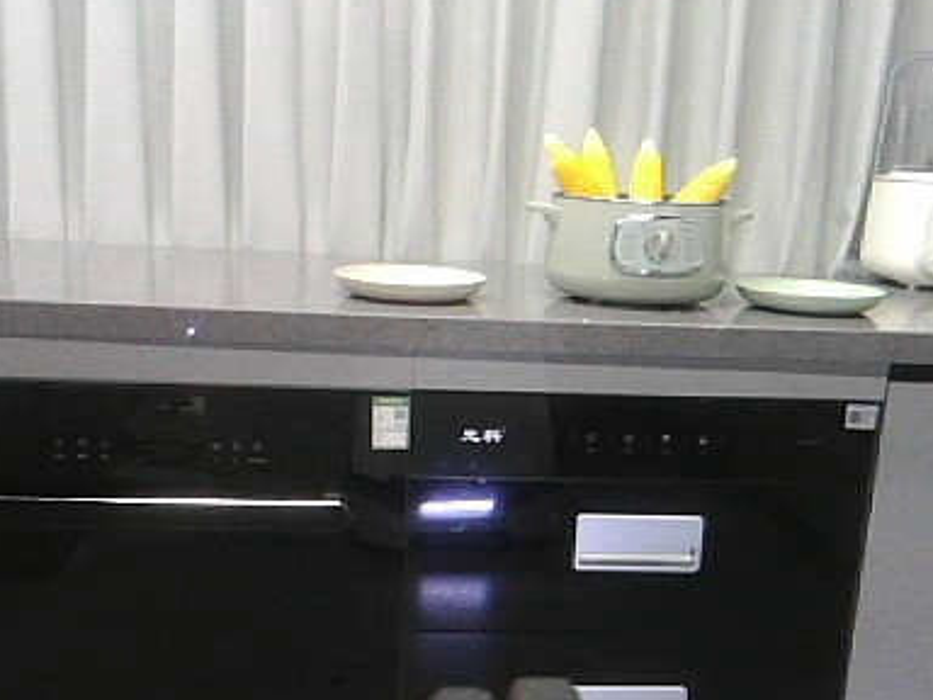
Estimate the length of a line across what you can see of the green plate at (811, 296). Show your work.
Real size ≈ 18.2 cm
Edge pixels: (736, 291), (879, 302)
Size in the image = √((879 - 736)² + (302 - 291)²) = 143 px
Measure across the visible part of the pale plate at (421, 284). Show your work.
Real size ≈ 17.5 cm
Edge pixels: (341, 284), (482, 284)
Size in the image = 482 - 341 = 141 px
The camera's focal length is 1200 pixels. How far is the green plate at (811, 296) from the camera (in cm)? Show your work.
Depth = focal length × real size / size in the image = 1200 × 18.2 / 143 = 152.7 cm
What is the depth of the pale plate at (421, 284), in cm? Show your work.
Depth = focal length × real size / size in the image = 1200 × 17.5 / 141 = 148.9 cm
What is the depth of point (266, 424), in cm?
141.6
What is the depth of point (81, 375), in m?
1.375
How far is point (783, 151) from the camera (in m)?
2.046
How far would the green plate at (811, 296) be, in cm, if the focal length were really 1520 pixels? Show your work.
Depth = focal length × real size / size in the image = 1520 × 18.2 / 143 = 193.5 cm
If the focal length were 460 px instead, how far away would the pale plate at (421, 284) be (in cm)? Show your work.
Depth = focal length × real size / size in the image = 460 × 17.5 / 141 = 57.1 cm
